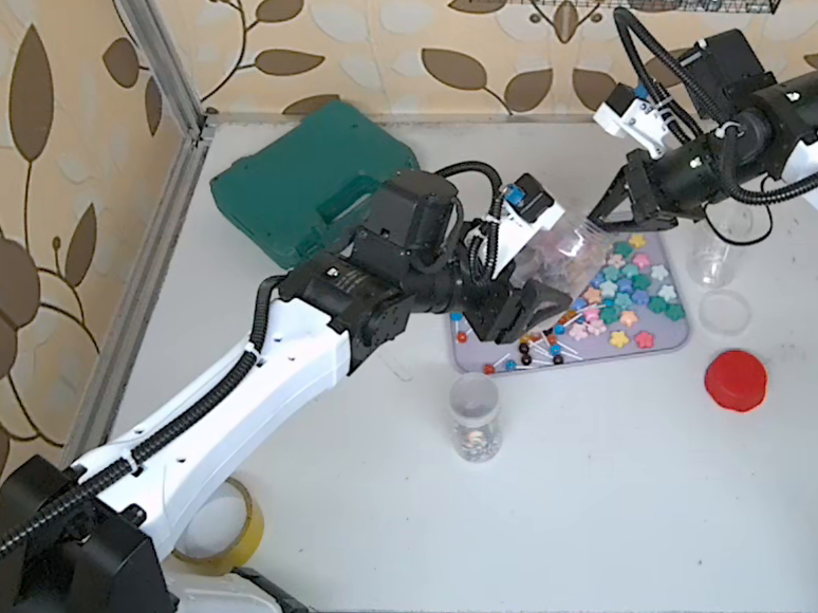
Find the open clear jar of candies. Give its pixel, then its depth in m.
(475, 402), 0.846 m
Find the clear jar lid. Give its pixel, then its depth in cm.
(726, 313), 101.2 cm
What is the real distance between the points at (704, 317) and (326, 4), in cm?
67.1
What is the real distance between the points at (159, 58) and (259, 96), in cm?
15.4
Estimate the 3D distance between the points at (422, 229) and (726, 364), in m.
0.50
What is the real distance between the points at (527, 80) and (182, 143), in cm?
56.9
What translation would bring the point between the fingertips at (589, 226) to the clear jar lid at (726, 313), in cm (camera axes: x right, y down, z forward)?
20.0, 12.1, 22.2
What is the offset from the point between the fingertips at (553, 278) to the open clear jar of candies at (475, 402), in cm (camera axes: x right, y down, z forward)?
-8.2, 14.2, 6.9
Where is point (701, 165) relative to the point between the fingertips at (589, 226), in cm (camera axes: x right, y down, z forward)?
9.1, -5.8, -9.6
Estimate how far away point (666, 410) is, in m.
0.93
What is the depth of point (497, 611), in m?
0.79
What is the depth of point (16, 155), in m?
0.85
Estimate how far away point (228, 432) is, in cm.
47.1
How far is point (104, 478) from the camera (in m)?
0.43
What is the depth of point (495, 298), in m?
0.69
